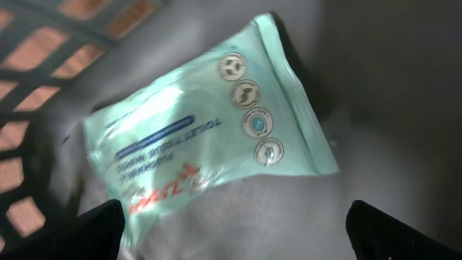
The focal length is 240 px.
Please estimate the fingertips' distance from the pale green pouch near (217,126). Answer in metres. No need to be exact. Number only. 0.04
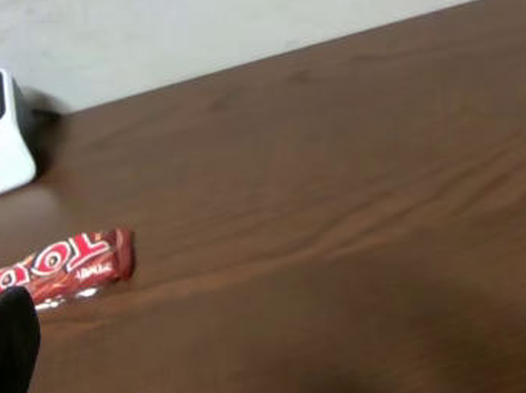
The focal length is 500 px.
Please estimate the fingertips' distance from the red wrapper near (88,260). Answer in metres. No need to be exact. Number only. 0.28
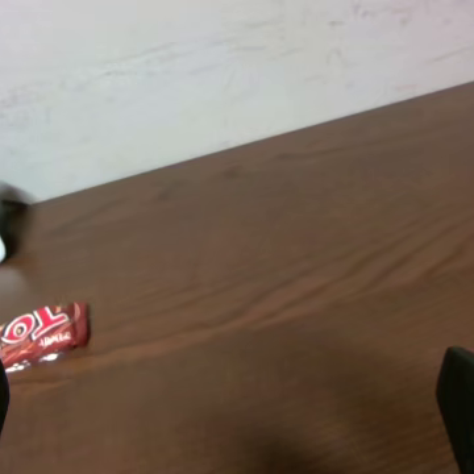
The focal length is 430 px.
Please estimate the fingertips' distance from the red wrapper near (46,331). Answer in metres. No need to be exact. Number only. 0.28
